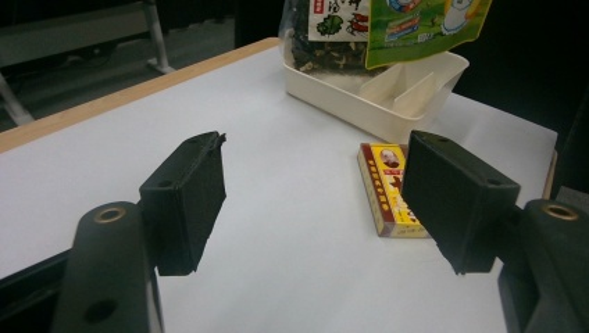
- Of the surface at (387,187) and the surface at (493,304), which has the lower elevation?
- the surface at (493,304)
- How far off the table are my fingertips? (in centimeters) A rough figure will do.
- around 18 centimetres
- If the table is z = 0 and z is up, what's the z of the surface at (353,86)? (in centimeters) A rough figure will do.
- around 3 centimetres
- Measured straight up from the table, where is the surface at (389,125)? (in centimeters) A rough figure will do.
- around 3 centimetres
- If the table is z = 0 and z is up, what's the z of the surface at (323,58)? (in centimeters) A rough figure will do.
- around 6 centimetres
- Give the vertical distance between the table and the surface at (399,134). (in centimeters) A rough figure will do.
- around 3 centimetres
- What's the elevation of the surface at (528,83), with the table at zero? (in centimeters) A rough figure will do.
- around 3 centimetres
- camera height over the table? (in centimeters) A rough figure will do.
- around 25 centimetres
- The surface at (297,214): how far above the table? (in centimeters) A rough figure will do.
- around 0 centimetres
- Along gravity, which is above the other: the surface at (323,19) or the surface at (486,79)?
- the surface at (323,19)
